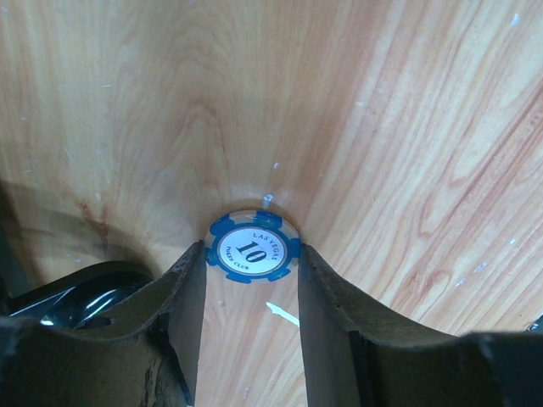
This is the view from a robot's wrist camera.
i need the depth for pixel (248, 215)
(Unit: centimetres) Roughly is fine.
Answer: 14 cm
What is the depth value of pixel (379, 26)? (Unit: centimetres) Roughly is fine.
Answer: 10 cm
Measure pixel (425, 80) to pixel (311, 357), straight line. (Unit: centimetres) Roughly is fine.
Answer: 9 cm
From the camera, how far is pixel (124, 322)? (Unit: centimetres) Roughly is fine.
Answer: 7 cm
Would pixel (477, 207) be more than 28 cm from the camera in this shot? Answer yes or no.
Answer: No
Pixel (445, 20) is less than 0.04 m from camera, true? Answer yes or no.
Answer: No
